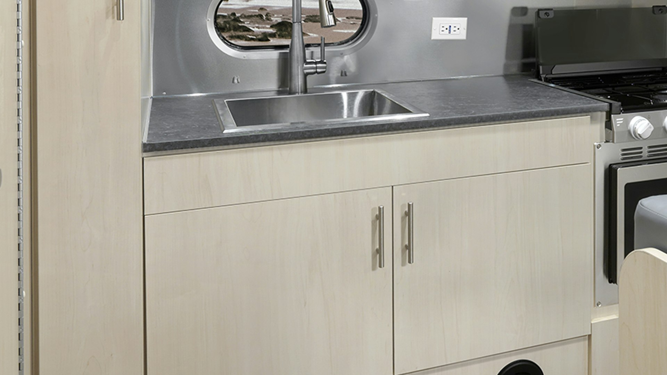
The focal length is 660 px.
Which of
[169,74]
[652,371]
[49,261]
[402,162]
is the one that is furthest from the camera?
[169,74]

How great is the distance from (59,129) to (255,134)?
0.44 m

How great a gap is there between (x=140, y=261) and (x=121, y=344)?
21cm

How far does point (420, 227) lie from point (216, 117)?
2.06 feet

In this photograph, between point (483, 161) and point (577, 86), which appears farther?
point (577, 86)

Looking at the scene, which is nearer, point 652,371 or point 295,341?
point 652,371

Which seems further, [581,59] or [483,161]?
[581,59]

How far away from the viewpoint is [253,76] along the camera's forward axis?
2213mm

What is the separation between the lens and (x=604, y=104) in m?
1.92

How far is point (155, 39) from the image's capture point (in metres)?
2.09

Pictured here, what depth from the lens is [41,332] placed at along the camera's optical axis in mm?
1500

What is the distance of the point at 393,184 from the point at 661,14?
4.80 ft

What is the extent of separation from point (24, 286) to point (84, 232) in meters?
0.18

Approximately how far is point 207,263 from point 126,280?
0.63ft

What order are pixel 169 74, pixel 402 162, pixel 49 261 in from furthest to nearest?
pixel 169 74 → pixel 402 162 → pixel 49 261

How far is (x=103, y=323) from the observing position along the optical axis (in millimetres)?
1557

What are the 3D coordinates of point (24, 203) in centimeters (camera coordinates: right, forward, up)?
(-62, 134, -3)

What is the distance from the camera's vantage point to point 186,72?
213 cm

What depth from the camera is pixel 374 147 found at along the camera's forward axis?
173 cm

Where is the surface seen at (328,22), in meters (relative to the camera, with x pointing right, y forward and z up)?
(-0.01, 1.96, 0.49)

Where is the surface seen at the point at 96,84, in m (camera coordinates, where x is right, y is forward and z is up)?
(-0.51, 1.43, 0.22)

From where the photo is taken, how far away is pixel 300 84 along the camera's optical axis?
2152 mm

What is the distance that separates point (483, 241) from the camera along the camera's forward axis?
1.88m
